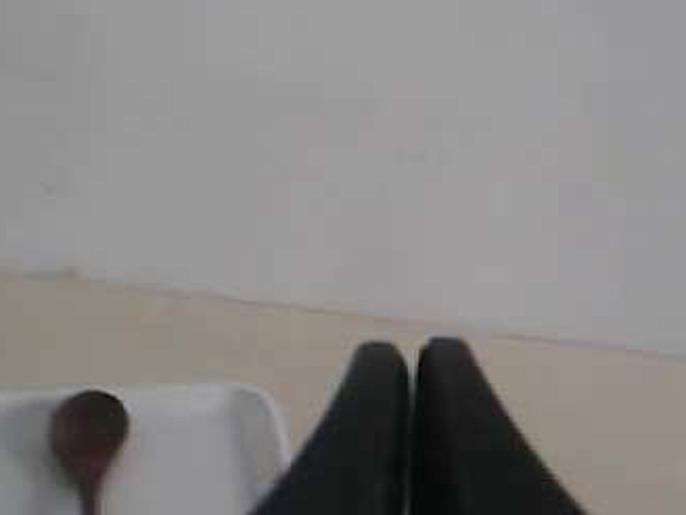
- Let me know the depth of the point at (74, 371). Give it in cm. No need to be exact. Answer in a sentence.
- Along the camera's viewing axis, the point at (74, 371) is 64 cm out.
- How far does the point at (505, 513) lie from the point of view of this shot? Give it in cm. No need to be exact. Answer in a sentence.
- The point at (505, 513) has a depth from the camera of 8 cm.
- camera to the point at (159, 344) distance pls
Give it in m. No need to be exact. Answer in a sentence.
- The point at (159, 344) appears at a camera distance of 0.68 m.
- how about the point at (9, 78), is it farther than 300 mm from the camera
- Yes
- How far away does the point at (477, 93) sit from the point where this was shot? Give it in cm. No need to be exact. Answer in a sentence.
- The z-distance from the camera to the point at (477, 93) is 65 cm.
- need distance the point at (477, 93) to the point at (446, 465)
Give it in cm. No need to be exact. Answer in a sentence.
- Taking depth into account, the point at (477, 93) and the point at (446, 465) are 57 cm apart.
